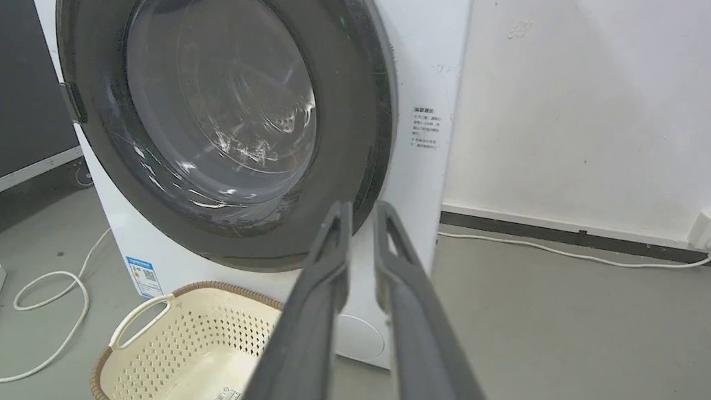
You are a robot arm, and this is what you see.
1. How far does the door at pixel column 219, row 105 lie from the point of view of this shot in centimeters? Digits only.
49.4
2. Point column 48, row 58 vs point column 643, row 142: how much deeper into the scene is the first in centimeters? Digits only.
21.5
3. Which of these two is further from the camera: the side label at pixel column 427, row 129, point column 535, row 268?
point column 535, row 268
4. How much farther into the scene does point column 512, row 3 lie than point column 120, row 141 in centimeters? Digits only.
23.5
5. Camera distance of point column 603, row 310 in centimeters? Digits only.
75.2
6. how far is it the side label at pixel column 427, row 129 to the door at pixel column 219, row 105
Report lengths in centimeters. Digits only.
31.3
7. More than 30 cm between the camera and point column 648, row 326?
yes
